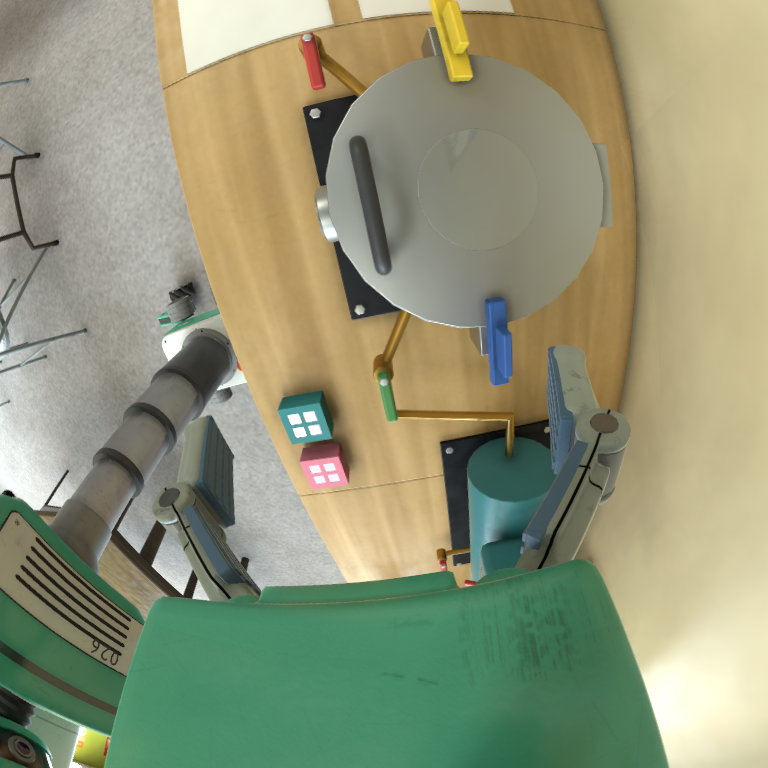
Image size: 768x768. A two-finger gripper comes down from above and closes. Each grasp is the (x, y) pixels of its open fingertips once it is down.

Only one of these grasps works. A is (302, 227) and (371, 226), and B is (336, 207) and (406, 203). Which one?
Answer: B

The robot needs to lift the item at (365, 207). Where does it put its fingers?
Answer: [[347, 209], [394, 200]]

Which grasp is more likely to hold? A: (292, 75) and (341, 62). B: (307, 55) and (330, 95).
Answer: A

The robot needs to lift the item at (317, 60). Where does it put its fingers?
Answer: [[299, 73], [334, 64]]

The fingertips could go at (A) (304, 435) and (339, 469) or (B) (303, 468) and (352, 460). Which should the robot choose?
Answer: B

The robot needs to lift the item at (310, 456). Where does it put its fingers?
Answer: [[312, 443], [351, 473]]

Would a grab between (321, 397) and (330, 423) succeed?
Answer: No

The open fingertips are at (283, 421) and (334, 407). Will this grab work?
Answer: Yes

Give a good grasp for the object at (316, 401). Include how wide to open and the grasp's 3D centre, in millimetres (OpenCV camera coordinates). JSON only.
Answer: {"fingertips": [[276, 404], [331, 396]], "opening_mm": 87, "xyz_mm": [-118, 24, 506]}

